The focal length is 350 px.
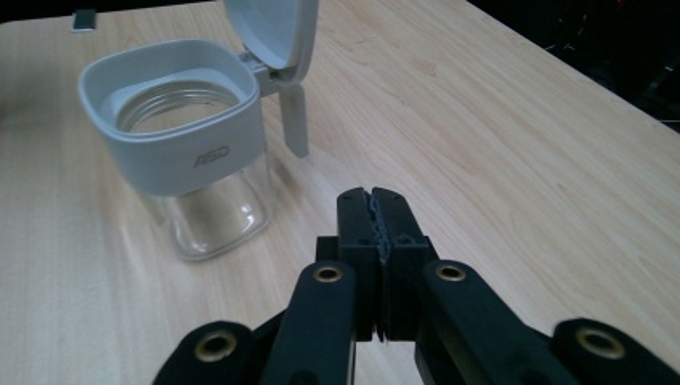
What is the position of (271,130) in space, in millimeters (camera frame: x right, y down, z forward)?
(-59, -53, 304)

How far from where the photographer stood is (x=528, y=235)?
25.6 centimetres

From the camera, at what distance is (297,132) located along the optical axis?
0.240 meters

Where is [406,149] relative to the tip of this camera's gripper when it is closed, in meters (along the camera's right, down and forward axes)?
(0.050, -0.043, 0.192)

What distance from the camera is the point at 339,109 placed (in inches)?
13.04

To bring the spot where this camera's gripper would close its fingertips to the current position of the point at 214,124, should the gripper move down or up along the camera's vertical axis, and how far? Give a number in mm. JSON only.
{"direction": "up", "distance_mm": 37}

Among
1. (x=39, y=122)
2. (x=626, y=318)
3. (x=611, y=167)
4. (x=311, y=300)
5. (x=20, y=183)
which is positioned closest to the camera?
(x=311, y=300)

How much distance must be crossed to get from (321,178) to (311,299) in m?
0.212

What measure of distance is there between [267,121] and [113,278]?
0.559ft

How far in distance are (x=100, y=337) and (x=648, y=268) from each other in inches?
13.98

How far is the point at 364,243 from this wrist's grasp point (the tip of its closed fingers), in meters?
0.032

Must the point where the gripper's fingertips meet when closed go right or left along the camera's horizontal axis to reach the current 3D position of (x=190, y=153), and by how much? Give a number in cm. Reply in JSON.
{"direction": "left", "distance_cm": 7.6}

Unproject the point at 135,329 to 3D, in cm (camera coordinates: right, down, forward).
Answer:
(-11.2, 7.6, 19.0)

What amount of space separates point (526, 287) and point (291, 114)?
19.2 cm

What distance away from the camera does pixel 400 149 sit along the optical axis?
0.303m

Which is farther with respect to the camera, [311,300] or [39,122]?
[39,122]

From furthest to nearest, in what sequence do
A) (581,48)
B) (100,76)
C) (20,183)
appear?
(581,48), (20,183), (100,76)

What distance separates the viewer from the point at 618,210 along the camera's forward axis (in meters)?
0.281

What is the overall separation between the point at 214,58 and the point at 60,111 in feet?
0.627

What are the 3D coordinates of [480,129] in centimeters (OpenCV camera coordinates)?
(13.5, -6.0, 33.2)

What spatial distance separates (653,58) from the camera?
146.4 centimetres

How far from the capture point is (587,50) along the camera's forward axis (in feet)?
5.234

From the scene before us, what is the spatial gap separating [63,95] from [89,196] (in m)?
0.131

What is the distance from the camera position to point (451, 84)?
37.8 cm

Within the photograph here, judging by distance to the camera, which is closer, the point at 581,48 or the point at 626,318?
the point at 626,318

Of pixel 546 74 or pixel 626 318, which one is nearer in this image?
pixel 626 318

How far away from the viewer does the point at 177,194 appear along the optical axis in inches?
6.68
